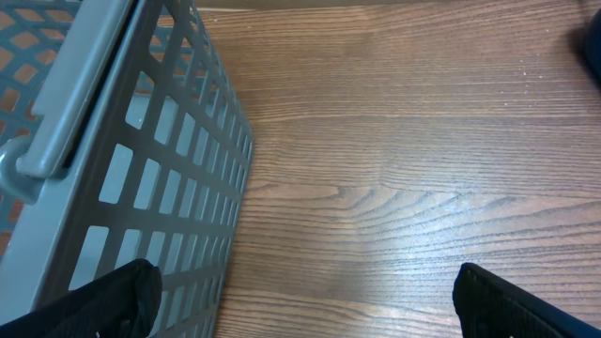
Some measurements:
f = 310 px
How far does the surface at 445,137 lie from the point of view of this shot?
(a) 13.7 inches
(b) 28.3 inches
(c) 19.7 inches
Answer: a
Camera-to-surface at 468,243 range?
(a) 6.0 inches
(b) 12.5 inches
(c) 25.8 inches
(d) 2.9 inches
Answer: b
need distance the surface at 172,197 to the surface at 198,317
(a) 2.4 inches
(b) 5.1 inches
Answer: b
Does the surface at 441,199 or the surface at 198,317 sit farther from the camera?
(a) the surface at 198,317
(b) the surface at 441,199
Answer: b
